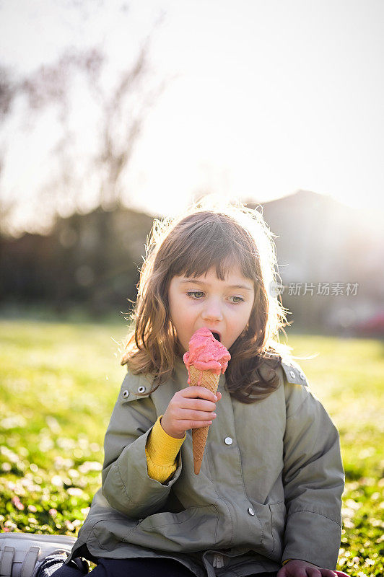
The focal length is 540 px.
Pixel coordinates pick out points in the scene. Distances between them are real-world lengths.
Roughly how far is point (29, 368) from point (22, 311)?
9.53 meters

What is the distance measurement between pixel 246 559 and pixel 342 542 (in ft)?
3.33

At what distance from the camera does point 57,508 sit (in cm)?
297

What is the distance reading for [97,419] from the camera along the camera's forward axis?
534cm

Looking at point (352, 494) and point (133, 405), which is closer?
point (133, 405)

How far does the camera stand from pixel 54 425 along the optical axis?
4.99 m

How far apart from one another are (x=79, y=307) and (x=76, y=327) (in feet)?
10.4

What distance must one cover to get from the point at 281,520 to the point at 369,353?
31.8ft

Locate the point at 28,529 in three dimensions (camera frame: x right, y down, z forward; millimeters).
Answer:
(-812, 1199, 2670)

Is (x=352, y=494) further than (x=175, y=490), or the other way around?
(x=352, y=494)

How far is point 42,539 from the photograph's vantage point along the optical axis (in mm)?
2398

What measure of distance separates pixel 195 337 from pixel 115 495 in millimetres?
654

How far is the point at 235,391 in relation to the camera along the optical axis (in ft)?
7.09

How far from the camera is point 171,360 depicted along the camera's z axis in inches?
86.0

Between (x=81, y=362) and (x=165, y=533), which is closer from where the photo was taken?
(x=165, y=533)

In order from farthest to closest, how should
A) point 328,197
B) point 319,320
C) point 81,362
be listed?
point 319,320
point 81,362
point 328,197

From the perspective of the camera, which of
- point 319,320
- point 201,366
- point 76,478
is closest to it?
point 201,366

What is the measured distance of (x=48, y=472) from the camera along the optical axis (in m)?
3.68

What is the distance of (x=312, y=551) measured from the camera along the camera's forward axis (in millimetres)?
1969

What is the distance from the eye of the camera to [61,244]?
58.1 ft

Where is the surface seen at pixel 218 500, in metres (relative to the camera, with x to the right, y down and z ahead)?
(0.09, 0.76, 1.93)

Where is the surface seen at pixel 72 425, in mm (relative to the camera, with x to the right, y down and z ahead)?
(-1130, 1293, 5086)

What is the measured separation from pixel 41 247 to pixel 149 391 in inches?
643
